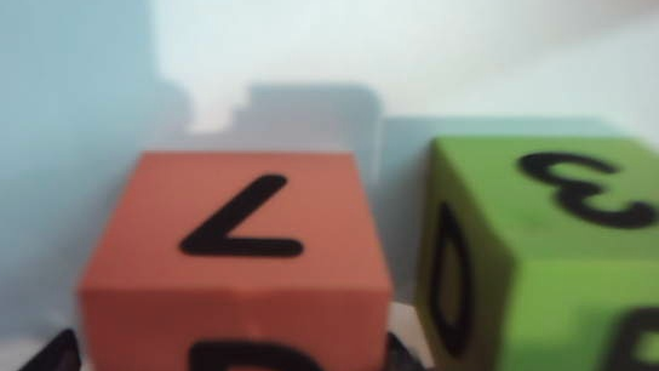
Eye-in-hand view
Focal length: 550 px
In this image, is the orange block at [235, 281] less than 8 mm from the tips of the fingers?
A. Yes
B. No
B.
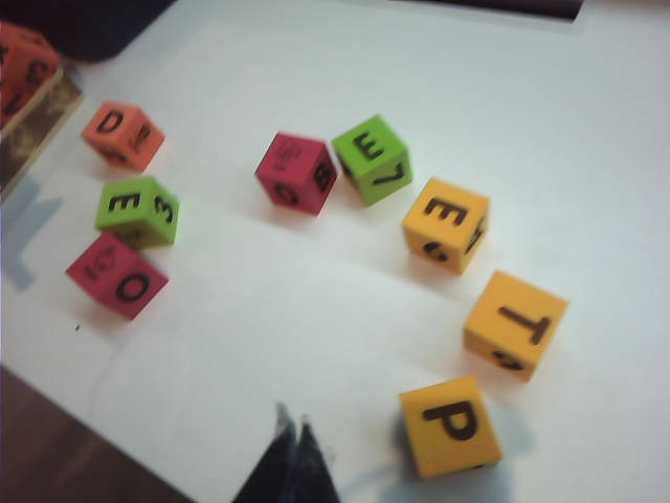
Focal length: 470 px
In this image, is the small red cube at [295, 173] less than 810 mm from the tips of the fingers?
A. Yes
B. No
A.
